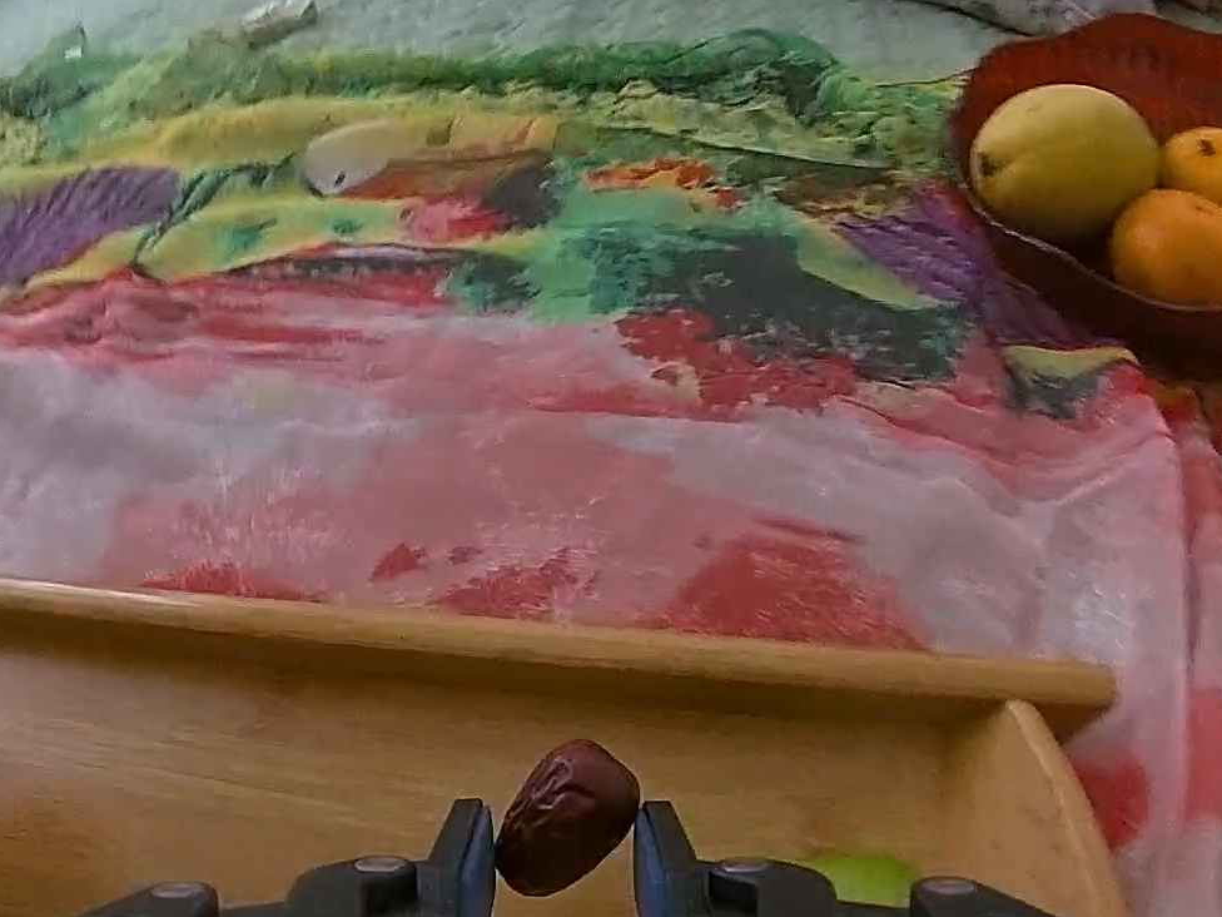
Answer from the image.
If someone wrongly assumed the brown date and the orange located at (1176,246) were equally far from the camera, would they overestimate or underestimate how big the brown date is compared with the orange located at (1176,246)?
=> overestimate
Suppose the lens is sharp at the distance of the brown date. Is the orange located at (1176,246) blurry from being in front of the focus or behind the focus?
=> behind the focus
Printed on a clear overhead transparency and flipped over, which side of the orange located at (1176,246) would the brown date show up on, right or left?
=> right
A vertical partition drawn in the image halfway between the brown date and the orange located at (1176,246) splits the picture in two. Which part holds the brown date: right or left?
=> left
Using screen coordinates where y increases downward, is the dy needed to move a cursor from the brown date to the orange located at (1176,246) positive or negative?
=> negative
